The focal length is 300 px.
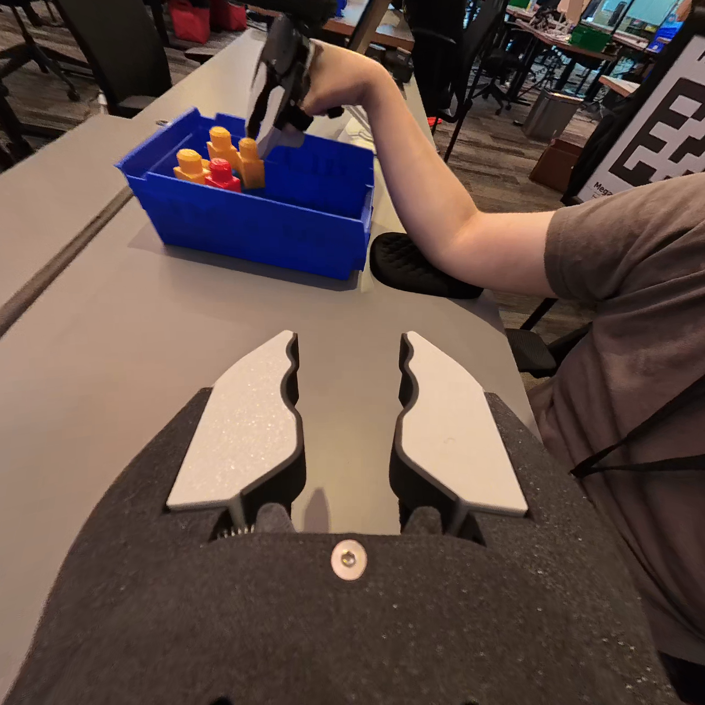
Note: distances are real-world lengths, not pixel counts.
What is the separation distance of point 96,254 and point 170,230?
9.5 centimetres

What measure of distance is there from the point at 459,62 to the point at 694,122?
1.717 meters

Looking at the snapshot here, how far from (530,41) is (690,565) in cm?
544.1

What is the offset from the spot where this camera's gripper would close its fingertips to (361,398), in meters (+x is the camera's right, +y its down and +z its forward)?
(0.011, 0.059, 0.184)

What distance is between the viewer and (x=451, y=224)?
1.341 ft

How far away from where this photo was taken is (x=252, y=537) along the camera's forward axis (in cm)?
5.2

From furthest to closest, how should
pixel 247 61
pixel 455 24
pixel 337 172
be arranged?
pixel 455 24, pixel 247 61, pixel 337 172

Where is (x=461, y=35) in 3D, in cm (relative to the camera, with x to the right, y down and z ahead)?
(57.5, -167.7, 156.7)

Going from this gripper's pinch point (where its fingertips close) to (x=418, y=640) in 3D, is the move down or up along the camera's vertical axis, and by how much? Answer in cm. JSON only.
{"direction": "down", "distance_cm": 4.8}

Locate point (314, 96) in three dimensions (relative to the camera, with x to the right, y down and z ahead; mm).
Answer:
(-48, -324, 373)

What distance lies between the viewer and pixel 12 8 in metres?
1.867

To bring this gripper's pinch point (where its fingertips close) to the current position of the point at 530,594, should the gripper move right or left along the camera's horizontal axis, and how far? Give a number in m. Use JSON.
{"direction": "right", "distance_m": 0.028}

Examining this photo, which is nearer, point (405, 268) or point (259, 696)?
point (259, 696)

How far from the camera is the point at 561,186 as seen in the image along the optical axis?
261.7 cm

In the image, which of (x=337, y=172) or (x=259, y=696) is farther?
(x=337, y=172)

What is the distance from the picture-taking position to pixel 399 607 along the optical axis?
4.4cm

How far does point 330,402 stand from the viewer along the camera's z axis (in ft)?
1.045

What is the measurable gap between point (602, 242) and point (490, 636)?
1.319ft

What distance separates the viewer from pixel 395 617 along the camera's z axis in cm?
4.3

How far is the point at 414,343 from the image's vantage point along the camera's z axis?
0.117 m

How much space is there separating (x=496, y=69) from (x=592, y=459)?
498.3 cm

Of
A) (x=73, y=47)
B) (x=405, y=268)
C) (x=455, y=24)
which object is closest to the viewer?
(x=405, y=268)

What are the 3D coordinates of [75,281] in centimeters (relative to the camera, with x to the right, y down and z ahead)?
(-32.7, -8.3, 34.9)

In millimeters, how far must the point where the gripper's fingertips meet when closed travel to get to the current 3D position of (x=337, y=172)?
452

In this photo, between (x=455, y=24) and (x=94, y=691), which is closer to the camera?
(x=94, y=691)

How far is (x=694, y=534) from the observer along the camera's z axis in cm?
25.5

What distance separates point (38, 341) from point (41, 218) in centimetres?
22.1
